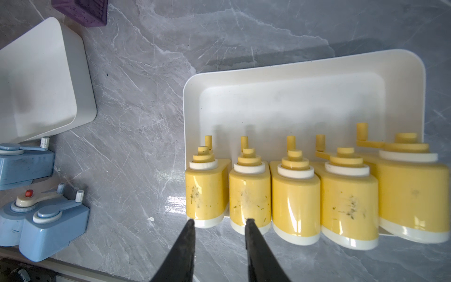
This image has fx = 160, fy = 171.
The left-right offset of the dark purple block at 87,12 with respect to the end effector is 240 mm to the left.
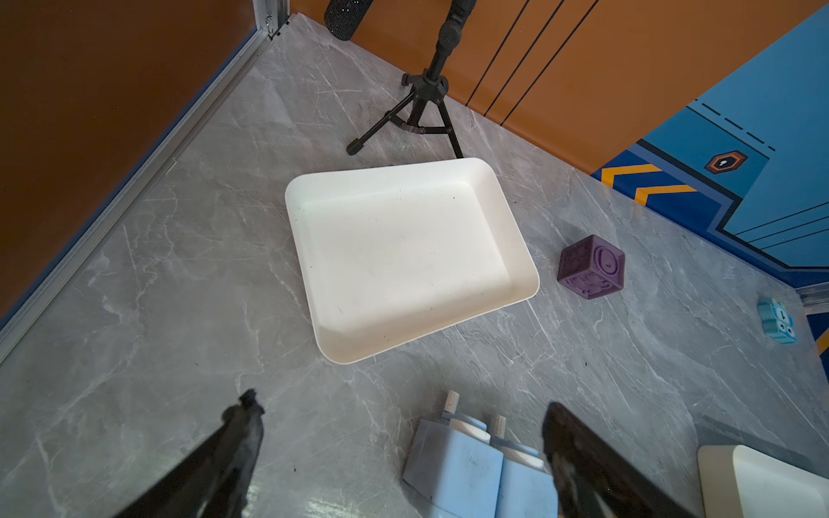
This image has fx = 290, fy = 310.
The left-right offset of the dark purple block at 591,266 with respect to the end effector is 242 mm to the right.
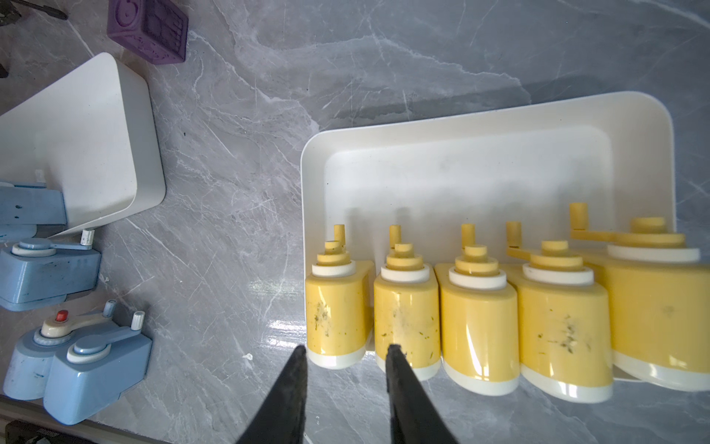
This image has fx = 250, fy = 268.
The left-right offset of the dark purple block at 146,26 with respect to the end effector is 232 mm to the left.
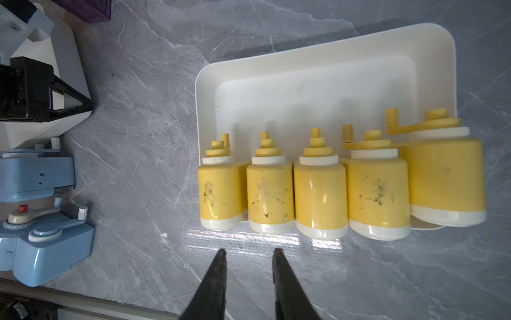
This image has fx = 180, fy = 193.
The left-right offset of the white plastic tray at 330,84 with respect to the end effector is 101 mm to the right.
